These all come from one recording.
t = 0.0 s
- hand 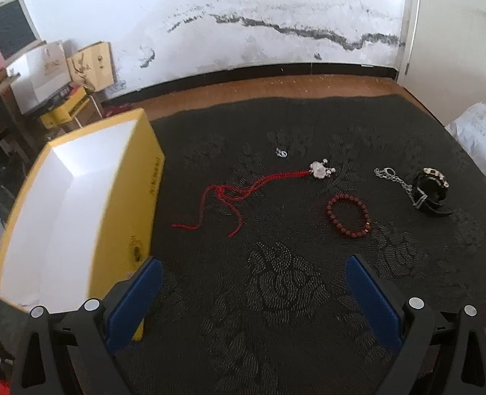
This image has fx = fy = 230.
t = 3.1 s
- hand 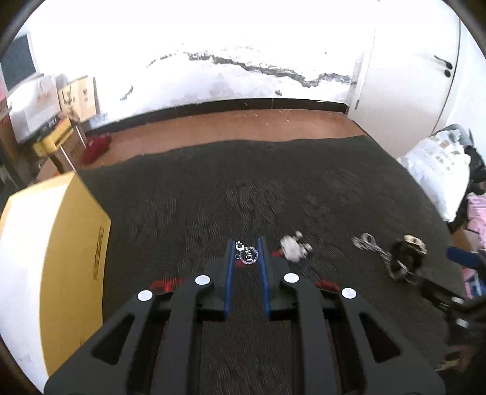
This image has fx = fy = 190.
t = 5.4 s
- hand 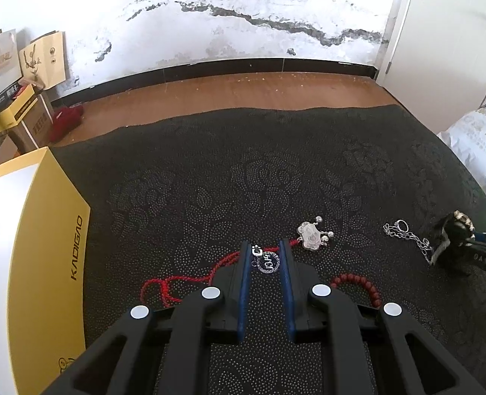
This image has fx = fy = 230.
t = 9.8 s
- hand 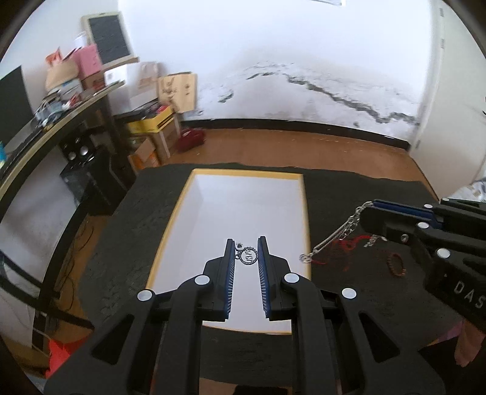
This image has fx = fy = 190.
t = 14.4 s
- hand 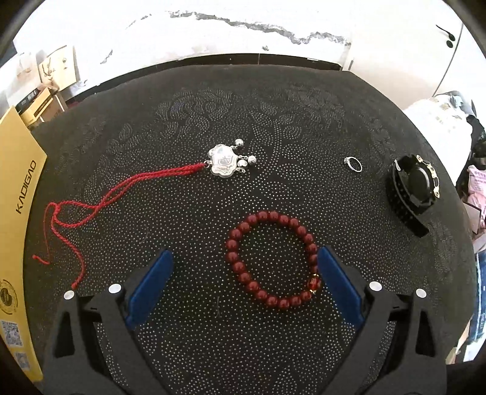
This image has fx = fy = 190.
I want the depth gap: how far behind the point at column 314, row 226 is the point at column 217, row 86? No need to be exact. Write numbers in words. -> Nine centimetres
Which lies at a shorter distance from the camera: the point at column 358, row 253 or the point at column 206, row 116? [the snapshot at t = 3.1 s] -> The point at column 358, row 253
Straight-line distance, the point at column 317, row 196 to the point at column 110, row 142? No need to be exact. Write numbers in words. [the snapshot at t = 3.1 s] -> One hundred fifty-two centimetres
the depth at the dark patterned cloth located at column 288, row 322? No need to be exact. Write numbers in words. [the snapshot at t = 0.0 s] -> Twenty-one centimetres
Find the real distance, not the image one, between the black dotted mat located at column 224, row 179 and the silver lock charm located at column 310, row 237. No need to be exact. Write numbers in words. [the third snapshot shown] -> Twelve centimetres
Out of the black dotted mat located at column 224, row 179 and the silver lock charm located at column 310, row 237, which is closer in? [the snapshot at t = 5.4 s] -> The silver lock charm
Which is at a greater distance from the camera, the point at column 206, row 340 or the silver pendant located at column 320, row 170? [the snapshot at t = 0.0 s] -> The silver pendant located at column 320, row 170
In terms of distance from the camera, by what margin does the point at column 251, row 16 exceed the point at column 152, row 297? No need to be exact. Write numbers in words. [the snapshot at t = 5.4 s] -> Eighty-seven centimetres
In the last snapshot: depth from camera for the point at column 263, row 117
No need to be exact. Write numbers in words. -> Eighteen centimetres
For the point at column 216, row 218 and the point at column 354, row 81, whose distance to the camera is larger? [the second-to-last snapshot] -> The point at column 354, row 81
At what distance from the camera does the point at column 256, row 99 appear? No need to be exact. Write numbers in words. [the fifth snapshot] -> Twenty centimetres
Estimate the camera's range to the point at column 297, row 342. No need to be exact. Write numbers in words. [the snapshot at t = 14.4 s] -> Nine centimetres
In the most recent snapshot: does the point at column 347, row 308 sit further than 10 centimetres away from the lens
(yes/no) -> No
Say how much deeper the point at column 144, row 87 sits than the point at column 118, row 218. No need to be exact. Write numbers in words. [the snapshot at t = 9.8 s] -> Sixty centimetres
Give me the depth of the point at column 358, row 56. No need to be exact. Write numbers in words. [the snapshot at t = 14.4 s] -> One hundred centimetres
